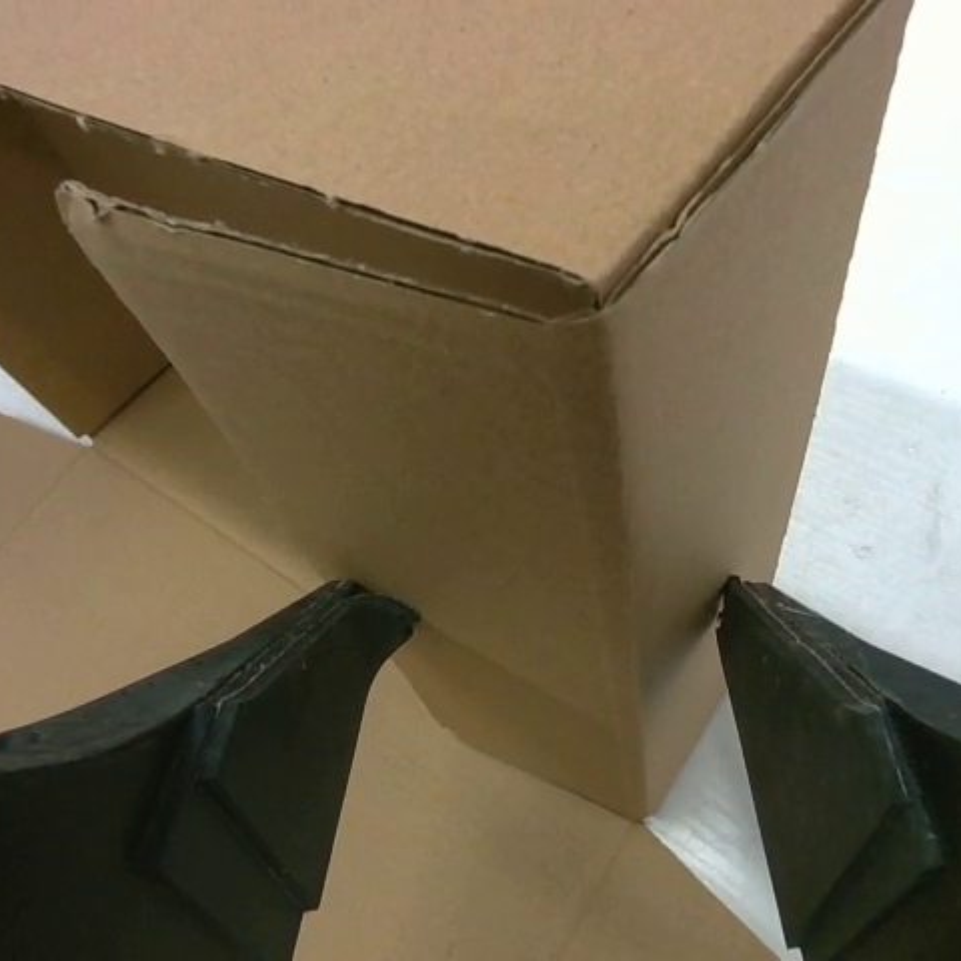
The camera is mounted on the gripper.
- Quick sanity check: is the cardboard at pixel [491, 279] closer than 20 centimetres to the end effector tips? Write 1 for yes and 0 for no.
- 1
